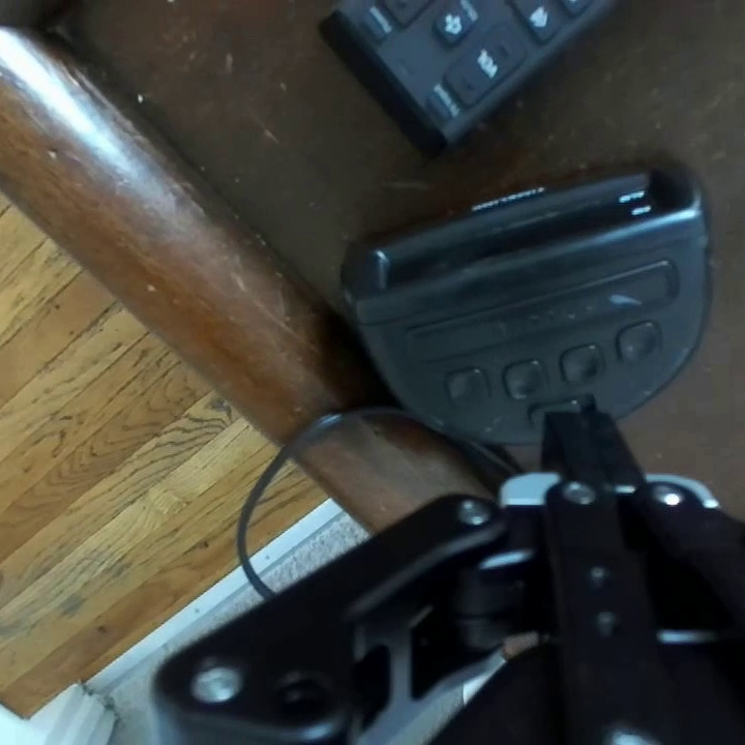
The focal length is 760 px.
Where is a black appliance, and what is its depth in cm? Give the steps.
Pixel: (536, 300)
Edges: (375, 364), (709, 262)
Size in pixels = sqrt((709 - 375)^2 + (364 - 262)^2) = 349 px
Real size: about 8.8 cm
Distance = focal length * real size / size in pixels = 760 * 8.8 / 349 = 19.2 cm
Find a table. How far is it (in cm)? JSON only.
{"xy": [173, 279], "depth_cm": 20.3}
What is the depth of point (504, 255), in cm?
19.1
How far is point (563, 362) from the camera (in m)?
0.199
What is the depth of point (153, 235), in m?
0.201
